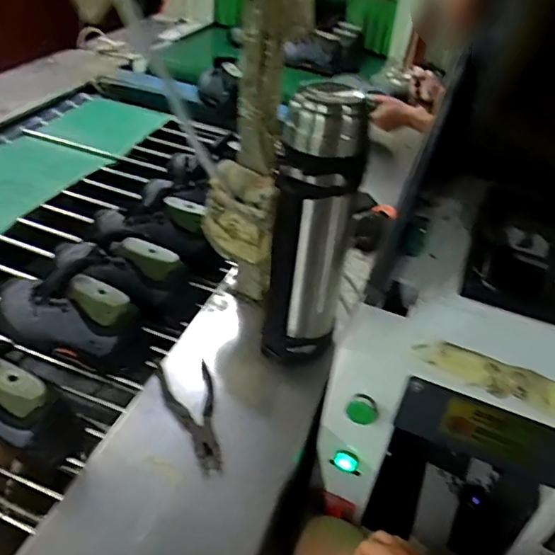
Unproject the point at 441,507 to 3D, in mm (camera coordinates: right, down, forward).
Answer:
(307, 430, 981)

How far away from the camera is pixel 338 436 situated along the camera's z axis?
0.764 metres

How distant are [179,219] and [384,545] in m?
0.651

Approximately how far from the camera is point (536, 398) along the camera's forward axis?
2.049 feet

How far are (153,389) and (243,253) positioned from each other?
0.244 metres

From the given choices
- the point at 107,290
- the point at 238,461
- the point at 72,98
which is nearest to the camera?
the point at 238,461

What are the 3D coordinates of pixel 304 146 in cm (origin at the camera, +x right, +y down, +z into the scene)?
(3.3, -15.8, 63.3)

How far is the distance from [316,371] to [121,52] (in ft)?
5.738

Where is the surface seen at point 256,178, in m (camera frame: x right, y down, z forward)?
(-0.031, -0.146, 0.774)

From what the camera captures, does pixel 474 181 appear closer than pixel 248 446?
No

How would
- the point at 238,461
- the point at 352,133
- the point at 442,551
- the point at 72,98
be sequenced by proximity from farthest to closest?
1. the point at 72,98
2. the point at 442,551
3. the point at 238,461
4. the point at 352,133

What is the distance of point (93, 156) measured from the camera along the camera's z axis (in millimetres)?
1450

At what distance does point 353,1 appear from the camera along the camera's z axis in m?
2.221

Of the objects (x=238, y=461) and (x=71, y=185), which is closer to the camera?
(x=238, y=461)

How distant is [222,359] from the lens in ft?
2.782

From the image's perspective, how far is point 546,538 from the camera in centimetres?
70.5

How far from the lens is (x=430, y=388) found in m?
0.633

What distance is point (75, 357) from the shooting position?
2.716ft

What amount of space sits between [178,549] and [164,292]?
421mm

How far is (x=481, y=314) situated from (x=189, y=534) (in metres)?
0.478

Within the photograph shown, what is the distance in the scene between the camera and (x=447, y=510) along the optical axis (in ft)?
3.214

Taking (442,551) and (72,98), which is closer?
(442,551)

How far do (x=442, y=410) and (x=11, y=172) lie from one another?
1253 millimetres
